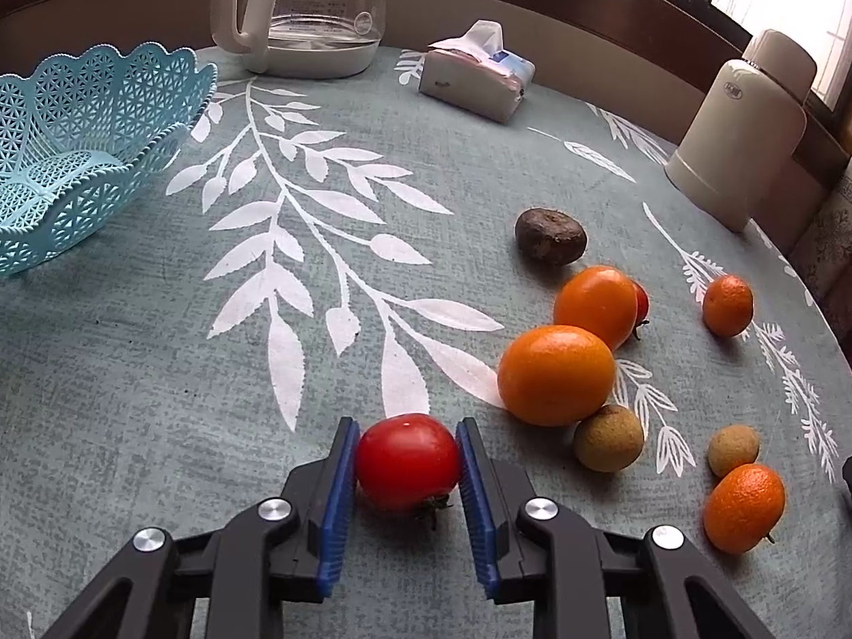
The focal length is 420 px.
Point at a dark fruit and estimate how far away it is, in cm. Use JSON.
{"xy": [551, 236], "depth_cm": 20.2}
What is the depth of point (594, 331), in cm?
16.3
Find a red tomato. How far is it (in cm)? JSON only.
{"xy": [407, 470], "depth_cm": 10.1}
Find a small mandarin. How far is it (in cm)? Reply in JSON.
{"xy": [744, 508], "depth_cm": 11.1}
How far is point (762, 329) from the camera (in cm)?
24.5
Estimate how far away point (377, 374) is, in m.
0.152
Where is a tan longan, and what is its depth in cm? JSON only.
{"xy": [609, 439], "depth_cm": 13.1}
